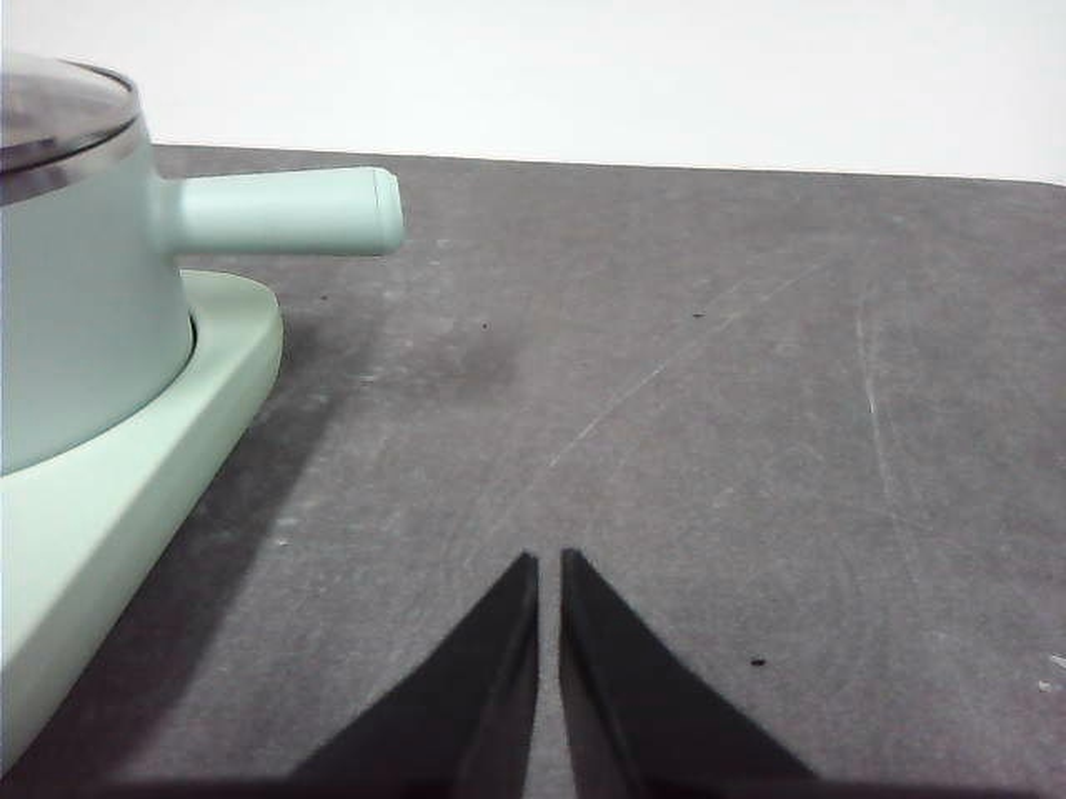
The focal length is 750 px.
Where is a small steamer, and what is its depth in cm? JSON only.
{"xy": [77, 285], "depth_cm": 22.5}
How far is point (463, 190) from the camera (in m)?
0.62
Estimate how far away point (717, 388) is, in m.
0.39
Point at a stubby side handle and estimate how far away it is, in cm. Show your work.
Pixel: (285, 213)
Edges: (279, 173), (279, 253)
Span in the image = 253 − 173 = 80 px
True span ≈ 2.8 cm
Distance = focal length × true span / span in the image = 750 × 2.8 / 80 = 26.2 cm
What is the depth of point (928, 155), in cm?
66.4
